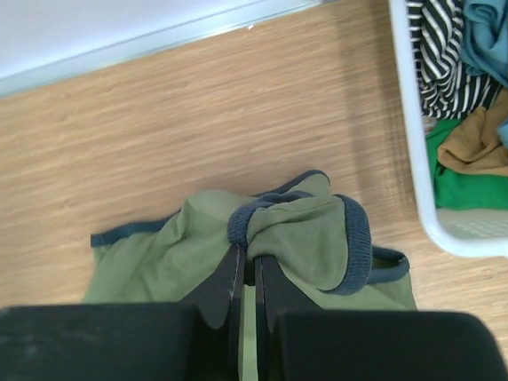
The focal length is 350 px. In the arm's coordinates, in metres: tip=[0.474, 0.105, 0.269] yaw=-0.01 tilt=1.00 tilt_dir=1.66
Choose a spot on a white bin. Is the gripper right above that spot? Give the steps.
White bin: pixel (475, 233)
Where the gripper would land: (287, 255)
Error right in the picture ≈ 0.169 m
Error up in the picture ≈ 0.021 m
Picture right, in the arm's axes = (cos(yaw), sin(yaw)) = (cos(-0.01), sin(-0.01)) = (1.000, -0.010)
Picture up, in the arm's axes = (-sin(yaw), cos(yaw)) = (0.010, 1.000)
Move = error right × picture right + error up × picture up = 0.169 × (1.000, -0.010) + 0.021 × (0.010, 1.000) = (0.169, 0.019) m
Goal = tip + move = (0.474, 0.105) + (0.169, 0.019) = (0.643, 0.124) m
Distance to move = √(0.169² + 0.019²) = 0.170 m
Lined up (within 0.02 m)? 0.170 ≥ 0.02, so no
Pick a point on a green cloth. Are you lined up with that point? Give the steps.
Green cloth: pixel (457, 191)
Where the gripper would land: (287, 255)
Error right in the picture ≈ 0.168 m
Error up in the picture ≈ 0.064 m
Picture right, in the arm's axes = (cos(yaw), sin(yaw)) = (cos(-0.01), sin(-0.01)) = (1.000, -0.010)
Picture up, in the arm's axes = (-sin(yaw), cos(yaw)) = (0.010, 1.000)
Move = error right × picture right + error up × picture up = 0.168 × (1.000, -0.010) + 0.064 × (0.010, 1.000) = (0.169, 0.062) m
Goal = tip + move = (0.474, 0.105) + (0.169, 0.062) = (0.643, 0.167) m
Distance to move = √(0.169² + 0.062²) = 0.180 m
Lined up (within 0.02 m)? 0.180 ≥ 0.02, so no
